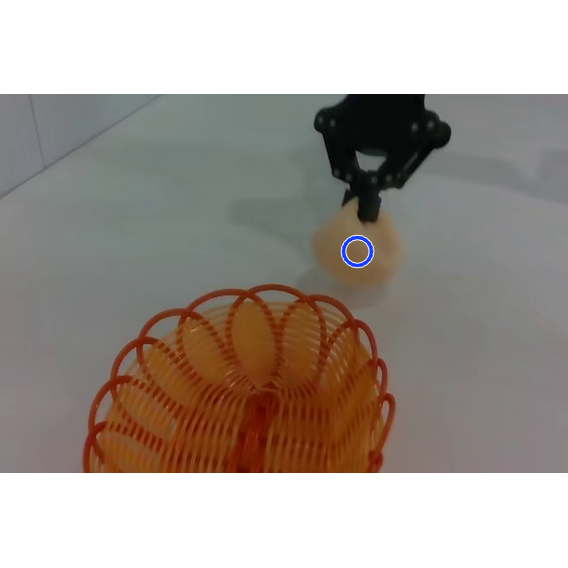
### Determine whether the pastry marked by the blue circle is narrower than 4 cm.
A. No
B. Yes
A

